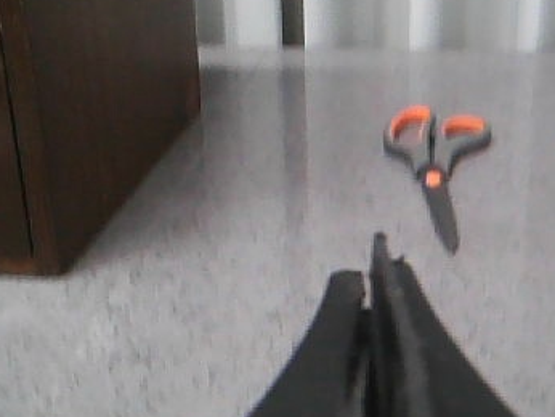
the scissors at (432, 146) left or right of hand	right
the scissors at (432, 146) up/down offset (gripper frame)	6 inches down
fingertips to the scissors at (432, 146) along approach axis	16 inches
